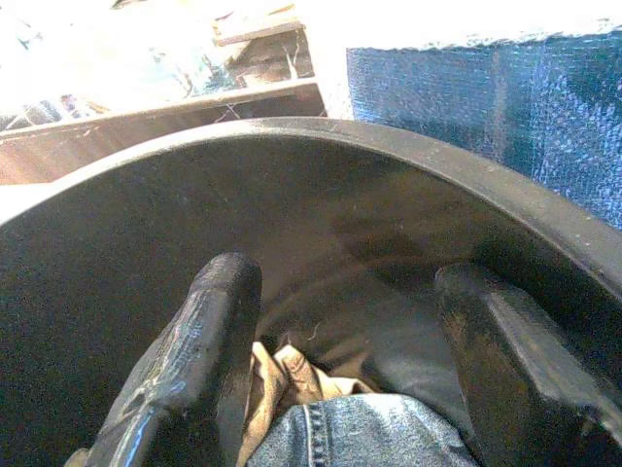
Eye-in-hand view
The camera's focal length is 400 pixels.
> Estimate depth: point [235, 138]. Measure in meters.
I'd say 0.145 meters.
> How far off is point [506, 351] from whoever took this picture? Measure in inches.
I'd estimate 2.7 inches.
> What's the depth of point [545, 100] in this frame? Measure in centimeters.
The depth is 16.4 centimeters.
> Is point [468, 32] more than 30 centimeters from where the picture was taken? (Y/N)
N
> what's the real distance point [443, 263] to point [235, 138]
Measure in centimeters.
I'd say 8.4 centimeters.
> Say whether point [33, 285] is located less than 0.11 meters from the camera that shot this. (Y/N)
N
